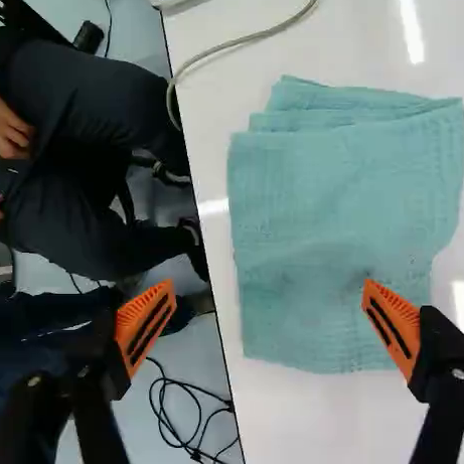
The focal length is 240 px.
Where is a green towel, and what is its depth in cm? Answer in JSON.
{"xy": [345, 176], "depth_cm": 19.8}
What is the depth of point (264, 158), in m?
0.21
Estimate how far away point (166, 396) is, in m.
1.13
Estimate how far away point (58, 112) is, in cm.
44.6
